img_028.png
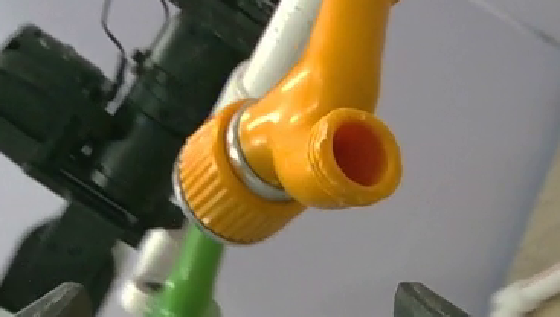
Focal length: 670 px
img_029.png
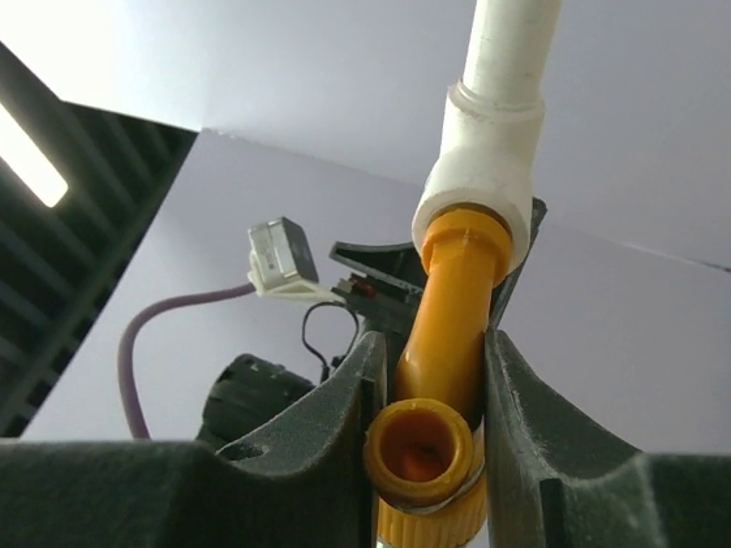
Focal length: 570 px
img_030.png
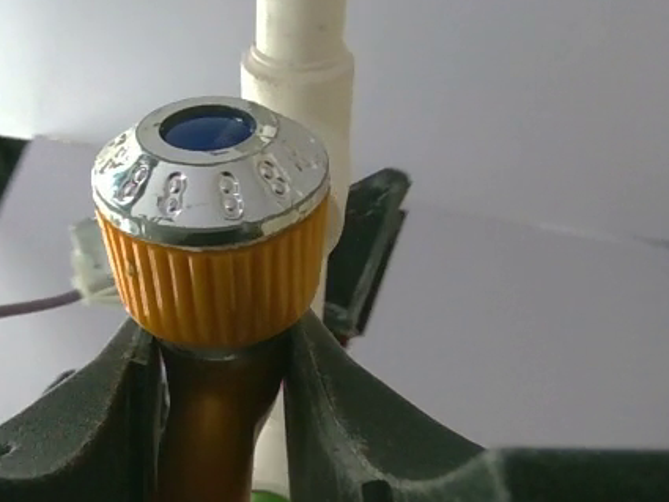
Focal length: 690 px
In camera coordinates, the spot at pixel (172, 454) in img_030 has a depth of 0.119 metres.
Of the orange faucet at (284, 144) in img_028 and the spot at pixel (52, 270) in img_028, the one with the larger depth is the spot at pixel (52, 270) in img_028.
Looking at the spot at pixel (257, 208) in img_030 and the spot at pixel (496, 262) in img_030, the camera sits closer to the spot at pixel (257, 208) in img_030.
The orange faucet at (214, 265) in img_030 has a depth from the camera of 0.101 metres.
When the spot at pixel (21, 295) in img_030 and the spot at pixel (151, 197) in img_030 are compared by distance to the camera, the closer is the spot at pixel (151, 197) in img_030.
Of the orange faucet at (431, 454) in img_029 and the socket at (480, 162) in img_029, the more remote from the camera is the socket.
